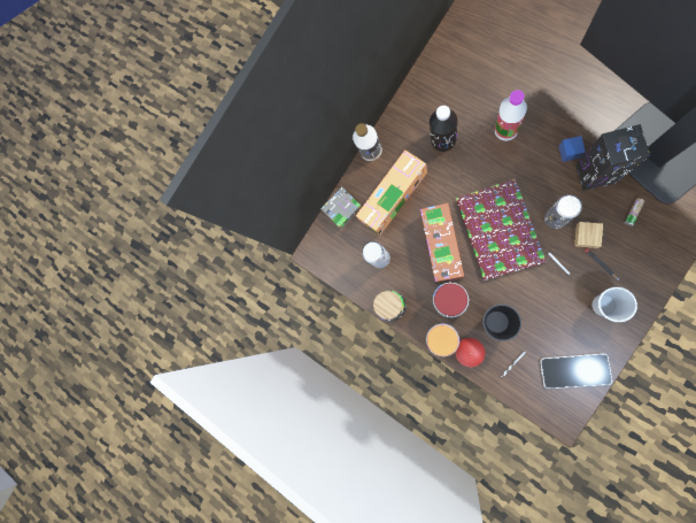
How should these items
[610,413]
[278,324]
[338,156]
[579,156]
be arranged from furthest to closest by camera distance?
[278,324], [610,413], [338,156], [579,156]

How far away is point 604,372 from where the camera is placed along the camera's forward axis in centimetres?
104.8

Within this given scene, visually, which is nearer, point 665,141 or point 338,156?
point 665,141

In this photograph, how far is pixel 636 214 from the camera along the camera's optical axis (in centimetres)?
106.6

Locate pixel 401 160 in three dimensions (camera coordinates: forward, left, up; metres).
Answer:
(1.150, -0.138, 0.261)

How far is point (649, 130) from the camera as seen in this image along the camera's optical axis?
1.089 meters

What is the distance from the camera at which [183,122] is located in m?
2.169

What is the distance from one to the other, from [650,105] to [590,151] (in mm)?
248

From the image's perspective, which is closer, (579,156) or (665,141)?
(665,141)

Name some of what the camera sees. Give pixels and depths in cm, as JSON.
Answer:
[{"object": "box", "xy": [612, 158], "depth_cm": 92.1}, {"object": "cup", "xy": [502, 322], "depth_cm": 111.4}, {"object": "block", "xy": [572, 148], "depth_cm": 109.2}]

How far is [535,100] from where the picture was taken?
3.827 ft

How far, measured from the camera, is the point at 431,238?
1.111m

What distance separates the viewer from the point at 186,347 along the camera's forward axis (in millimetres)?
2020

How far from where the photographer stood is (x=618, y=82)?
3.699ft

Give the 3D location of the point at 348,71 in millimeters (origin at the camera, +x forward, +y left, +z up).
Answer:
(1211, -1, 516)

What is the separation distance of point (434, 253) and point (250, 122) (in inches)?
20.87

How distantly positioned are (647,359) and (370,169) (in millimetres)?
1250

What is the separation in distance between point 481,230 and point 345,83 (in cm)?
54.9
